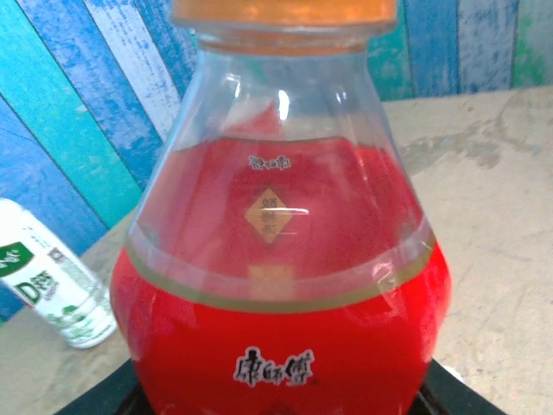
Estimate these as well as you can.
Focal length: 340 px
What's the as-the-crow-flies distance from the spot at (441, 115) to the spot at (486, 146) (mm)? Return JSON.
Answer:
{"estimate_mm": 119}
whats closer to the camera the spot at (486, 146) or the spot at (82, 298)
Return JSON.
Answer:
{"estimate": "spot at (82, 298)"}
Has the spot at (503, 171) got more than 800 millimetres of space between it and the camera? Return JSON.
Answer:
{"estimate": false}
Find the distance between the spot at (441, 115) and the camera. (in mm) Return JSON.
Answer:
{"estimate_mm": 534}
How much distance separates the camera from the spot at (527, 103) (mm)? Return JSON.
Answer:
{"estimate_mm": 487}
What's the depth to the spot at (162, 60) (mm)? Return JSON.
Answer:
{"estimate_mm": 663}
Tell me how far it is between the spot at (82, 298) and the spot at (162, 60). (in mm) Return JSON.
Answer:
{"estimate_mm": 503}
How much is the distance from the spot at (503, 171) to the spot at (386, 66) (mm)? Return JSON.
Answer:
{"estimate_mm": 361}
